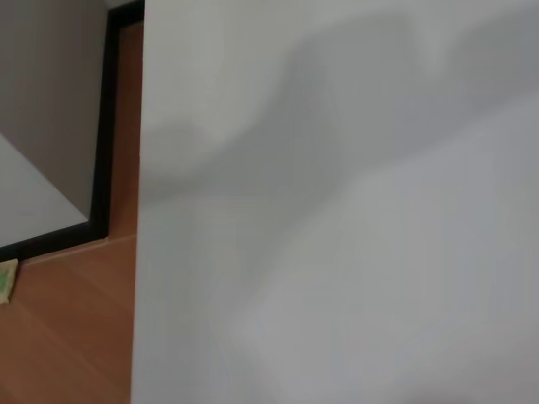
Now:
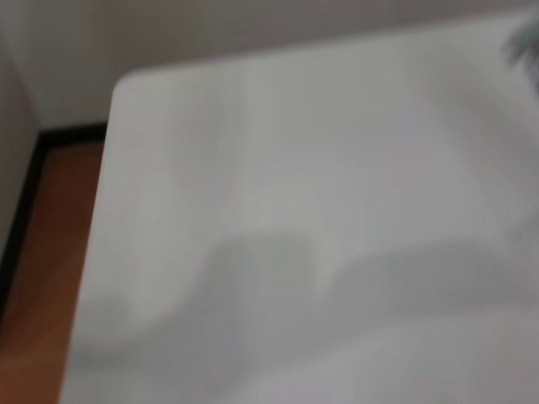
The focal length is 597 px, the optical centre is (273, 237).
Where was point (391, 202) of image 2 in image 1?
out of view
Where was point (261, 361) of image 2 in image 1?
[355, 164]
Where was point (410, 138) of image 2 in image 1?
out of view
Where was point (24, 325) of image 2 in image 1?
[130, 205]
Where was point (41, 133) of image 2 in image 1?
[110, 11]
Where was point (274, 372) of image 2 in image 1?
[373, 174]
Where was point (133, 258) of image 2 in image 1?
[192, 77]
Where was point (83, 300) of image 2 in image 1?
[146, 131]
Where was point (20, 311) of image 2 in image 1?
[124, 192]
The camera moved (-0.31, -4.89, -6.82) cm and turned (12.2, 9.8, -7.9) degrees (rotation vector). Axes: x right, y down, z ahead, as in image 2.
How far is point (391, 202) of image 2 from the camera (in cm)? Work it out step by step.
Match in image 1: out of view, so can't triangulate
Depth by eye ≈ 48.0 cm
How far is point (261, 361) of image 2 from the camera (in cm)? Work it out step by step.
Match in image 1: (355, 164)
Lens distortion: small
Without the rotation = (355, 164) rotated by (-12.2, -9.8, 7.9) degrees = (253, 296)
Shift in y = 296 − 361 = -65 px
Pixels from centre = 296 − 237 = 59 px
Depth = (focal length × move down − pixels from centre × move ahead) / shift = (597 × (-4.89) − 59 × (-6.82)) / (-65) = (-2919.33 − (-402.38)) / (-65) = -2516.95 / (-65) = 38.7 cm
